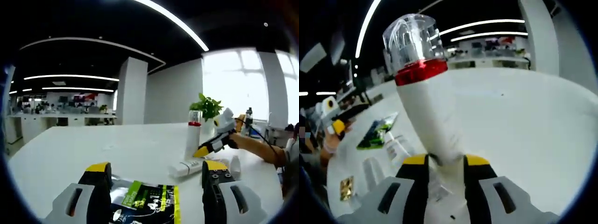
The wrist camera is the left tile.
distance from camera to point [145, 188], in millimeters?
Around 162mm
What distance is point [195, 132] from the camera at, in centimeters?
Around 29.7cm
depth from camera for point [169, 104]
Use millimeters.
Around 3304mm
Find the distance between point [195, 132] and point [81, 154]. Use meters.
Around 0.392m
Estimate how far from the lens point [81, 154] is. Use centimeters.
Around 25.4cm
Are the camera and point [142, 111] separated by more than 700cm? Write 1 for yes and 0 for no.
0
